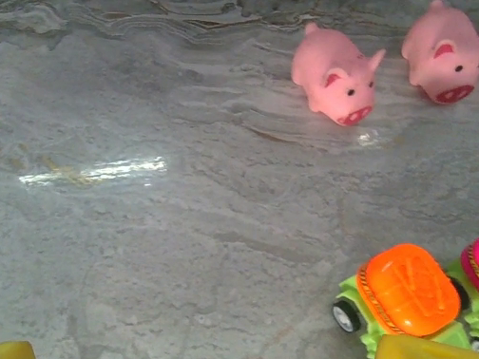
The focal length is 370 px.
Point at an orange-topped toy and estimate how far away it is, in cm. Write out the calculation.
Pixel: (402, 293)
Endpoints: (336, 319), (456, 291)
Apparent size = √((456 − 336)² + (319 − 291)²) = 123 px
Physical size ≈ 4.2 cm
Distance = focal length × physical size ÷ apparent size = 370 × 4.2 ÷ 123 = 12.6 cm
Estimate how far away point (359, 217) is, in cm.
16.8
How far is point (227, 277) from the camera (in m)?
0.158
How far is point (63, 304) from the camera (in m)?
0.153
